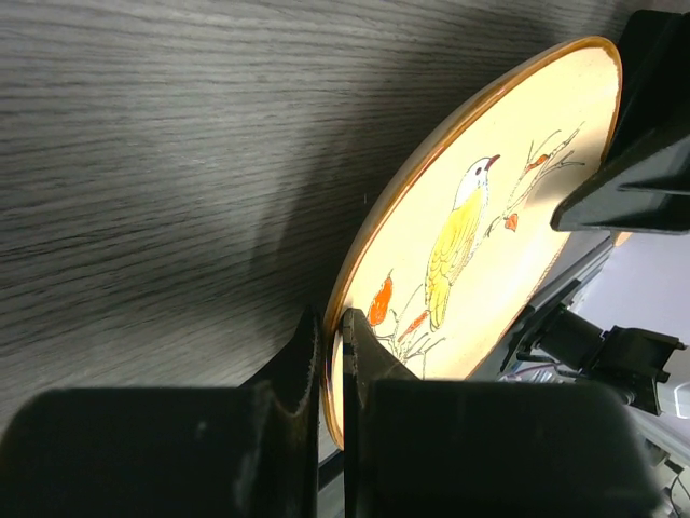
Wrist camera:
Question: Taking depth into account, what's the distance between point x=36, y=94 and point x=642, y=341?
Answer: Approximately 22.5 inches

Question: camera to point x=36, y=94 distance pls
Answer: Approximately 2.6 inches

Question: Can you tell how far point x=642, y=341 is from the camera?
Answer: Approximately 18.6 inches

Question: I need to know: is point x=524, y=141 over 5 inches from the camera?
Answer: Yes

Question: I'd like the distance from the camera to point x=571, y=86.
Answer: Approximately 6.8 inches

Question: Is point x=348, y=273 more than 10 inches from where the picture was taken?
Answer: No

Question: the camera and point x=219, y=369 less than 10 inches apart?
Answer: Yes

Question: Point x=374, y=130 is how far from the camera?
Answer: Approximately 5.1 inches

